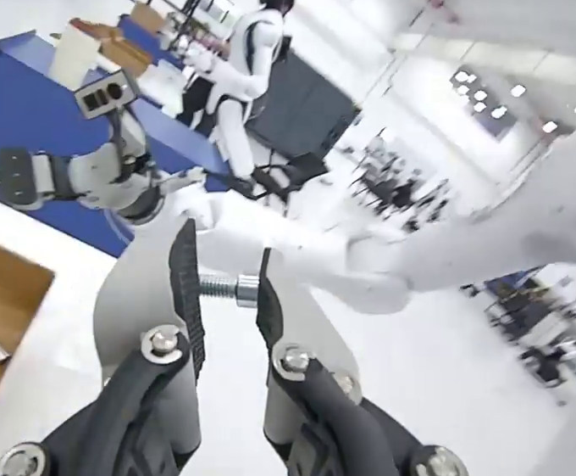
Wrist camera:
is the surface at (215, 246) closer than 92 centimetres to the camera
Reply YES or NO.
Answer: YES.
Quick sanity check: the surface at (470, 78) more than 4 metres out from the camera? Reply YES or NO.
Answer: YES.
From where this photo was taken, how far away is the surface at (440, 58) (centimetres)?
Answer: About 724.0 centimetres.
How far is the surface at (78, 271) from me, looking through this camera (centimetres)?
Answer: About 63.9 centimetres.
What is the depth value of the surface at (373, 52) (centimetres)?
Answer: About 759.7 centimetres.
